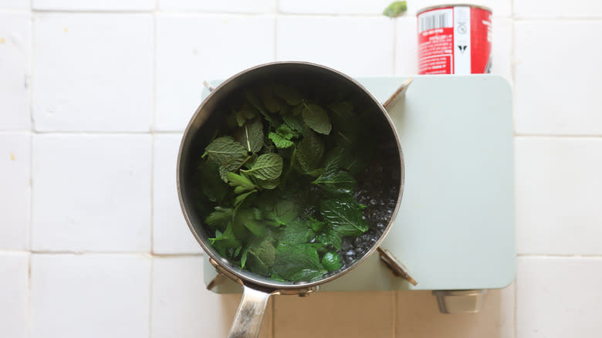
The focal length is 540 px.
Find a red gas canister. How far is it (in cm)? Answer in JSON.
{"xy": [454, 39], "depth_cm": 49.9}
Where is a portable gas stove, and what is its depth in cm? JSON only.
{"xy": [441, 193], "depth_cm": 49.5}
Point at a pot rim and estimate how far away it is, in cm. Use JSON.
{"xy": [245, 274], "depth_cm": 43.7}
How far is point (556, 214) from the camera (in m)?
0.57
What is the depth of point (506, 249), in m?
0.49
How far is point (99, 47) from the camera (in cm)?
58.0
